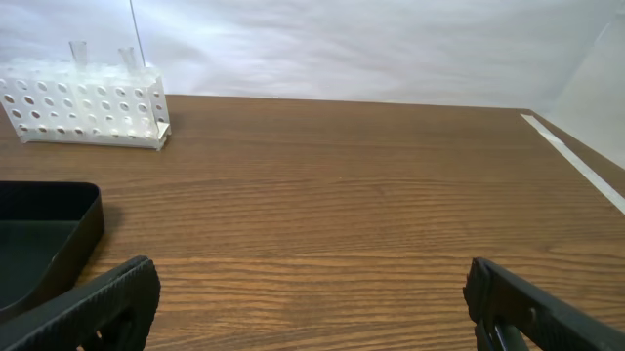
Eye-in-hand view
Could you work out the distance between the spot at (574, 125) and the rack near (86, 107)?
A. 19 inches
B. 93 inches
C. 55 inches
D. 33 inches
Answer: D.
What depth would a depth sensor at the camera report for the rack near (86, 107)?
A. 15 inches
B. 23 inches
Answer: A.
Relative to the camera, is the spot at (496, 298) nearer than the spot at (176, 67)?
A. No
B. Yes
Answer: B.
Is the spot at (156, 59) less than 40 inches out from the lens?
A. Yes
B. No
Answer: A.
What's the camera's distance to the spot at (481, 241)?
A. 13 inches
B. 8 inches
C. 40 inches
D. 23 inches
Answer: A.
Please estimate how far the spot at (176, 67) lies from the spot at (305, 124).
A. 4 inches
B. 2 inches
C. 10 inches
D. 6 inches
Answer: C.
